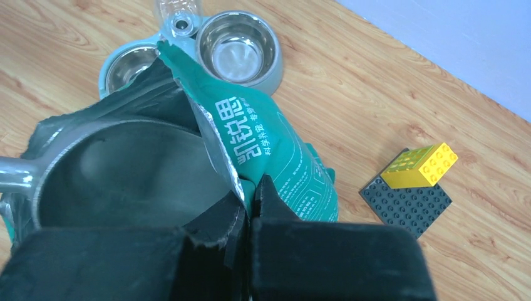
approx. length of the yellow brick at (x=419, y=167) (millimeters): 114
